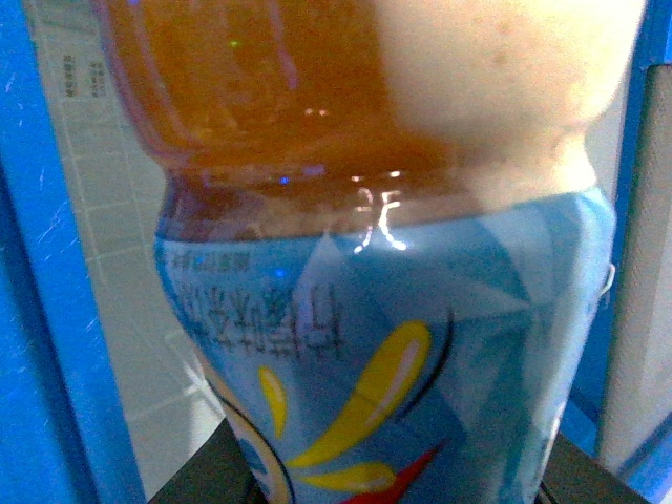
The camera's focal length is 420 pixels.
**What distance is point x=228, y=469 from the camera at?**
Approximately 0.07 meters.

**Between point x=228, y=469 and point x=406, y=61, what's the distance?**
I get 0.07 meters.

**What distance is there between point x=221, y=432 and point x=448, y=74?**
~0.07 meters

